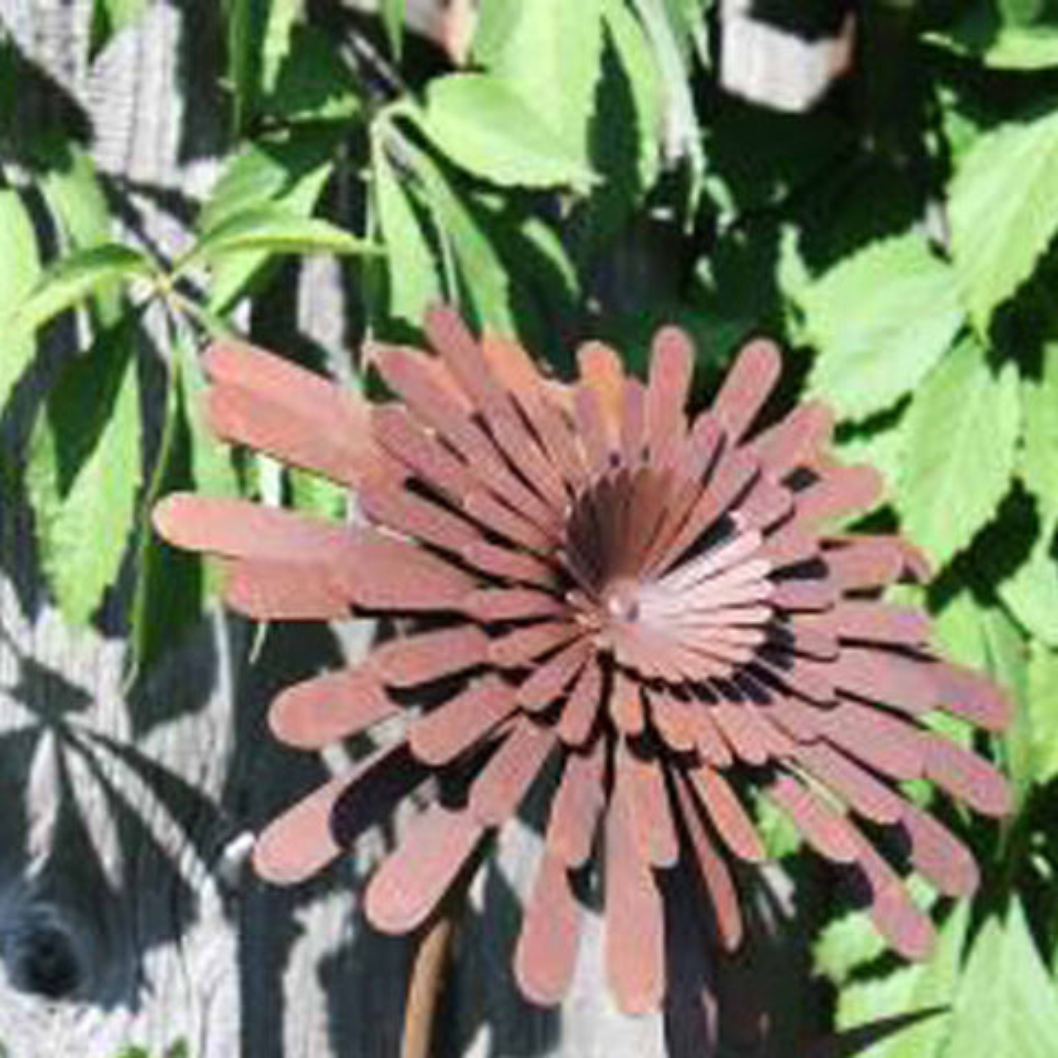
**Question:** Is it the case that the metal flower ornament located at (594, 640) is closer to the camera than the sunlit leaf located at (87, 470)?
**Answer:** Yes.

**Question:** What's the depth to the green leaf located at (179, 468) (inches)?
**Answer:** I'd say 42.1 in.

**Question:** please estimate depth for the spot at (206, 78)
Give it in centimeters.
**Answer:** I'd say 114.0 cm.

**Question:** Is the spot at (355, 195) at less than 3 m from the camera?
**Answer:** Yes.

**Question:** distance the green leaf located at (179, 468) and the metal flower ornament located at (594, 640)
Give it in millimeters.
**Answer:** About 221 mm, straight-line.

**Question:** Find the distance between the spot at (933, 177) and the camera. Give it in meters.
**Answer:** That's 1.285 m.

